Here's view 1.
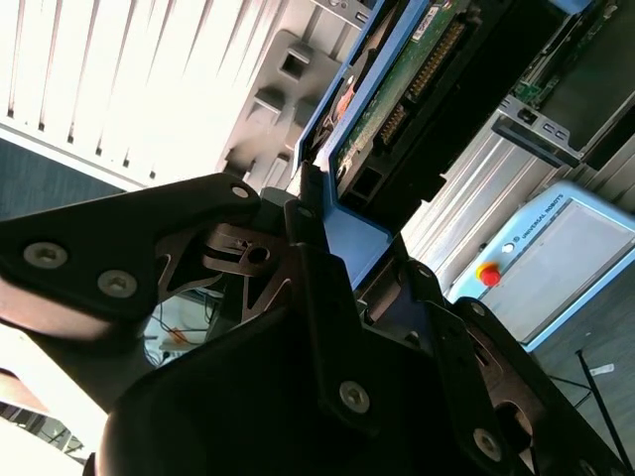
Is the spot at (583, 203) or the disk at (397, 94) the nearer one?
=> the disk at (397, 94)
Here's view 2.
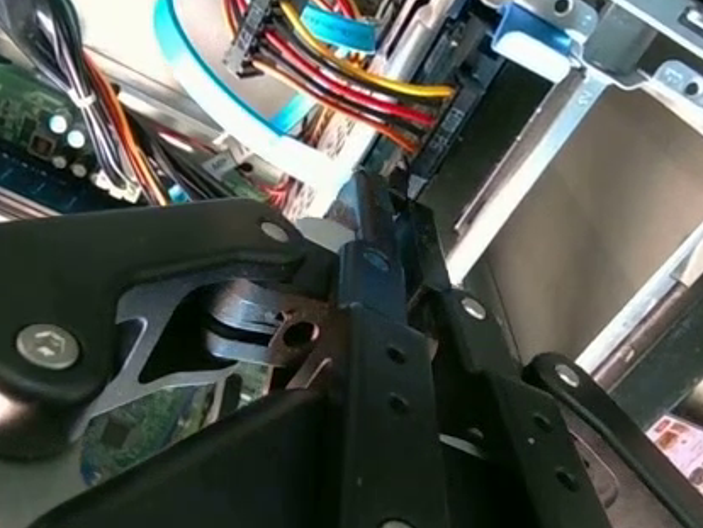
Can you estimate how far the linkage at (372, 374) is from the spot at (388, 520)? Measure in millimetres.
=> 24 millimetres
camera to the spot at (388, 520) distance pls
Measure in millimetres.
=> 66 millimetres
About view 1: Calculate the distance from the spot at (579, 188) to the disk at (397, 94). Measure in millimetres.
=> 533 millimetres
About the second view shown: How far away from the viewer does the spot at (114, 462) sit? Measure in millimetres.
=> 407 millimetres
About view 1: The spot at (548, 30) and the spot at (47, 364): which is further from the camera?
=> the spot at (548, 30)
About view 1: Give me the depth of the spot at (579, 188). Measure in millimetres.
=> 536 millimetres
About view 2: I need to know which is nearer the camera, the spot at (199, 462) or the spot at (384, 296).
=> the spot at (199, 462)
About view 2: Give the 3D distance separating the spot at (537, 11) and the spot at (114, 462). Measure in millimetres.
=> 369 millimetres
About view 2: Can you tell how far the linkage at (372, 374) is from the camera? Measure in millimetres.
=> 87 millimetres
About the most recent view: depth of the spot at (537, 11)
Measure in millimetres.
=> 140 millimetres
